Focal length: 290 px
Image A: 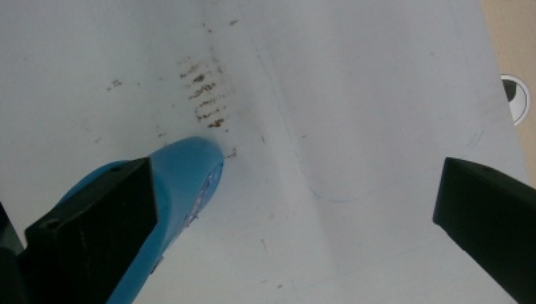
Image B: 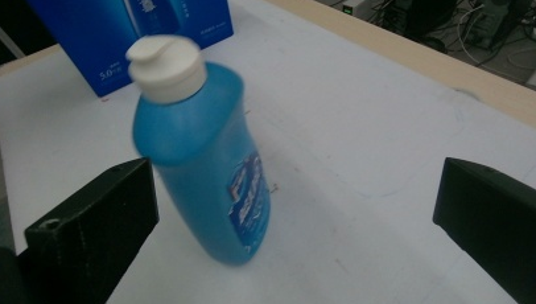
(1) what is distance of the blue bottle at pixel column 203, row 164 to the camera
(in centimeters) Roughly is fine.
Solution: 16 cm from the camera.
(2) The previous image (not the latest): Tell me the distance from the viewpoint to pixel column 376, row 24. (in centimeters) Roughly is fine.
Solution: 26 cm, roughly.
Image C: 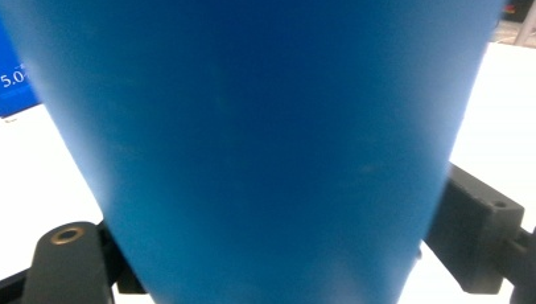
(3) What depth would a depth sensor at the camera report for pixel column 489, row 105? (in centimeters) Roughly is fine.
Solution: It's about 22 cm away.
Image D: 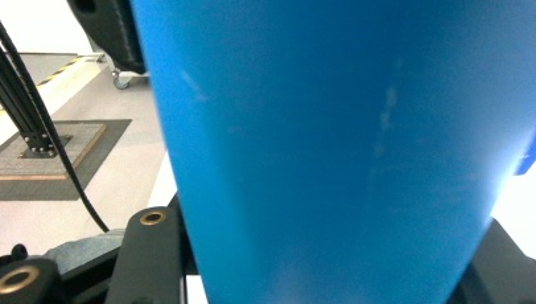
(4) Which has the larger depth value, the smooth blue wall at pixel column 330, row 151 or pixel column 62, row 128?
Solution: Pixel column 62, row 128 is the more distant one.
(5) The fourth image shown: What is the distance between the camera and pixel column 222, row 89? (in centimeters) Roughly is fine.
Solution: Estimated at 4 cm.
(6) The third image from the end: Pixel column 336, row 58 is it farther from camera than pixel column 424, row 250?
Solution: Yes
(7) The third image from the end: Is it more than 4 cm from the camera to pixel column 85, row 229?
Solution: Yes
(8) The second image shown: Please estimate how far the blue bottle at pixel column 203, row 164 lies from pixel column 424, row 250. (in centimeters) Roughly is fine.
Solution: Estimated: 20 cm.
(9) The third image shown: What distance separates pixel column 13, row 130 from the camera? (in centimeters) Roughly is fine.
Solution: 25 cm or so.
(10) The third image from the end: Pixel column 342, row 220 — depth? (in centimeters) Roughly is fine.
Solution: 27 cm from the camera.
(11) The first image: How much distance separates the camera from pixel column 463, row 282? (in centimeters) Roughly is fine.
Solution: That's 29 cm.
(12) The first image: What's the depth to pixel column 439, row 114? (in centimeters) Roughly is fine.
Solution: 27 cm.
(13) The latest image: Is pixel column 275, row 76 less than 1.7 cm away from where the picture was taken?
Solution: No
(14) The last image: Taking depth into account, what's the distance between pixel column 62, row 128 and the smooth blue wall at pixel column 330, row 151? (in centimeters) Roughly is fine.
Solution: About 196 cm apart.
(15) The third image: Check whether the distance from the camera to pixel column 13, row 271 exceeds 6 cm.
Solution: Yes
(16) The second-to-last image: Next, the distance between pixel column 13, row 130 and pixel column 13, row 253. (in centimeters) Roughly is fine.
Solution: Roughly 15 cm in a straight line.
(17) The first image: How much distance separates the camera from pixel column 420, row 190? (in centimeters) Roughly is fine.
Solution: 28 cm, roughly.
